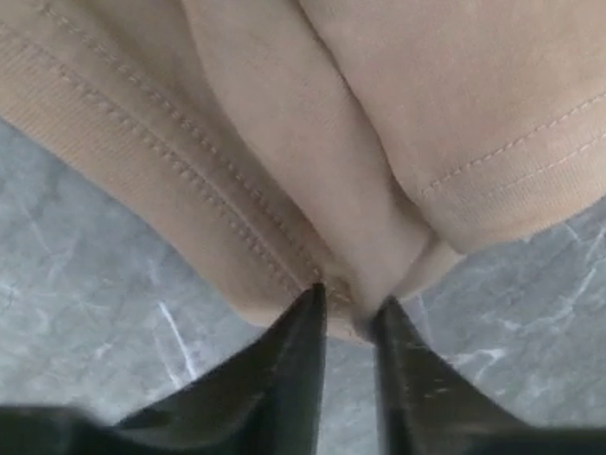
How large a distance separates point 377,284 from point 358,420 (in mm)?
77

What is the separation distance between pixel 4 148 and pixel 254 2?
62 millimetres

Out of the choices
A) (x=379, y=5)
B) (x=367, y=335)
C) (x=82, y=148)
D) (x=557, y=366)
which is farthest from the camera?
(x=557, y=366)

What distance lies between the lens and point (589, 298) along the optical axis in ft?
0.607

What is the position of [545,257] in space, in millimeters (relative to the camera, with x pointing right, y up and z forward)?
(69, -8, 172)

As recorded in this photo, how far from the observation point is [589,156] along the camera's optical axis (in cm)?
10.6

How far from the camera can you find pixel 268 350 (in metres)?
0.105

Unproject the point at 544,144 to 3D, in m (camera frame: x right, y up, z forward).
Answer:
(0.042, 0.014, 0.106)

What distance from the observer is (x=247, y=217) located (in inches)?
5.33

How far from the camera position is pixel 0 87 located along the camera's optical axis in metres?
0.114

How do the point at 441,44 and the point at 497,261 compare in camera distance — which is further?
the point at 497,261

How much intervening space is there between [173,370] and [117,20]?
0.096m

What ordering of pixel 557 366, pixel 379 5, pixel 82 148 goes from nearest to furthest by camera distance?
pixel 379 5 → pixel 82 148 → pixel 557 366

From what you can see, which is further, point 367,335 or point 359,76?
point 367,335

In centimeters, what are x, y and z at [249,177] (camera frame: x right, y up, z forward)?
(-1.1, 1.1, 13.4)

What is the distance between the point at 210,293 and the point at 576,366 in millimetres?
127

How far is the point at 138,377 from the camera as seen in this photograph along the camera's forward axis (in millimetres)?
173

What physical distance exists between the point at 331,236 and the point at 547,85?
0.172 feet

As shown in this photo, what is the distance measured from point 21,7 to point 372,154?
0.065 m

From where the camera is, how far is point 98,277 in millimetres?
152

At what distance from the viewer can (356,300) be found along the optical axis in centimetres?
14.4

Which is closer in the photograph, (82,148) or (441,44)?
(441,44)

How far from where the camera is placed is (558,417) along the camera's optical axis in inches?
8.63
